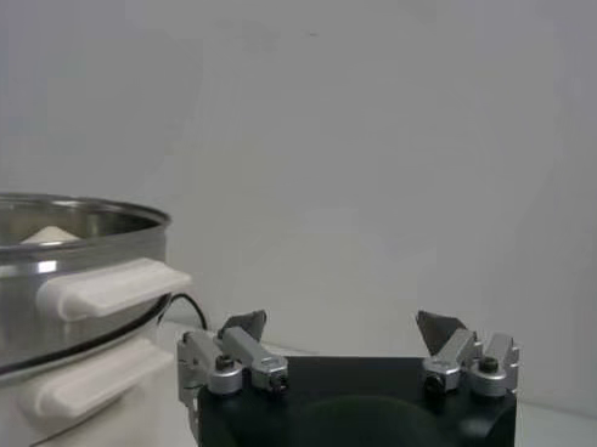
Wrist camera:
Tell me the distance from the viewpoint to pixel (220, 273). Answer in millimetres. 653 millimetres, roughly.
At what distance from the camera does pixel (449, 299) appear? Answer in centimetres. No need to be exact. It's roughly 52 centimetres from the lens.
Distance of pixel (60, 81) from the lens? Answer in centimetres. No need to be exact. The camera is 75 centimetres from pixel (60, 81).
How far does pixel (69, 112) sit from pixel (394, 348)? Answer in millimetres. Close to 694 millimetres.
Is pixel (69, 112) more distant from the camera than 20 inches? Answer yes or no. yes
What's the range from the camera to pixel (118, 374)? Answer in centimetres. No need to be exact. Somewhere near 27 centimetres.
